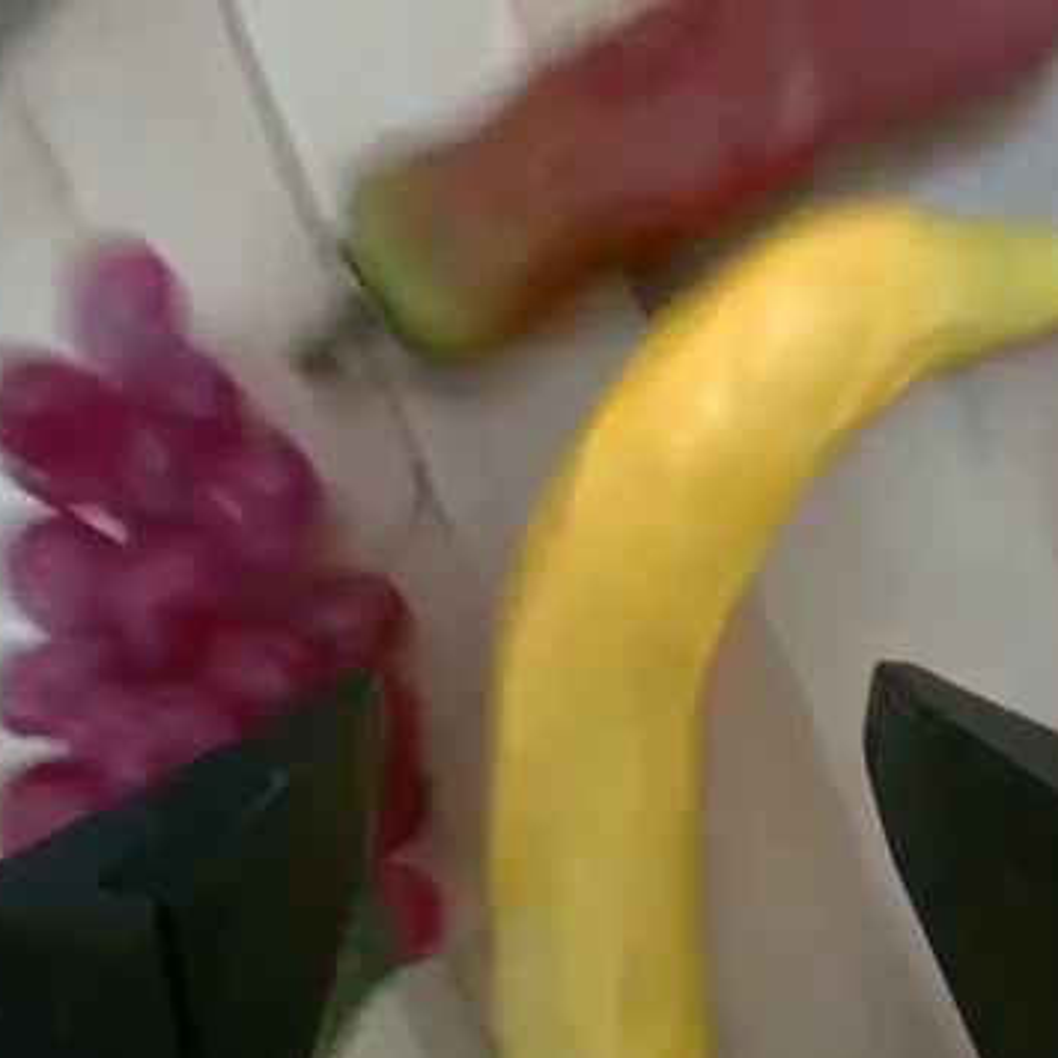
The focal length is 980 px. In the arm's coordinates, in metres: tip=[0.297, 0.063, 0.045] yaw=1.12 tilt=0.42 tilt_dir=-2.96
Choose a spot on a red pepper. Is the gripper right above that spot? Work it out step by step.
Red pepper: at (707, 120)
Where the gripper would land: (666, 682)
Error right in the picture ≈ 0.006 m
Error up in the picture ≈ 0.075 m
Picture right, in the arm's axes = (cos(yaw), sin(yaw)) = (cos(1.12), sin(1.12)) = (0.436, 0.900)
Picture up, in the arm's axes = (-sin(yaw), cos(yaw)) = (-0.900, 0.436)
Move = error right × picture right + error up × picture up = 0.006 × (0.436, 0.900) + 0.075 × (-0.900, 0.436) = (-0.065, 0.038) m
Target = tip + move = (0.297, 0.063) + (-0.065, 0.038) = (0.232, 0.101) m
Distance to move = √((-0.065)² + 0.038²) = 0.075 m
Lined up (within 0.02 m)? 0.075 ≥ 0.02, so no
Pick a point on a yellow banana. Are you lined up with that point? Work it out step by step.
Yellow banana: at (678, 597)
Where the gripper would land: (666, 682)
Error right in the picture ≈ 0.002 m
Error up in the picture ≈ 0.012 m
Picture right, in the arm's axes = (cos(yaw), sin(yaw)) = (cos(1.12), sin(1.12)) = (0.436, 0.900)
Picture up, in the arm's axes = (-sin(yaw), cos(yaw)) = (-0.900, 0.436)
Move = error right × picture right + error up × picture up = 0.002 × (0.436, 0.900) + 0.012 × (-0.900, 0.436) = (-0.010, 0.007) m
Target = tip + move = (0.297, 0.063) + (-0.010, 0.007) = (0.287, 0.070) m
Distance to move = √((-0.010)² + 0.007²) = 0.012 m
Lined up (within 0.02 m)? 0.012 < 0.02, so yes
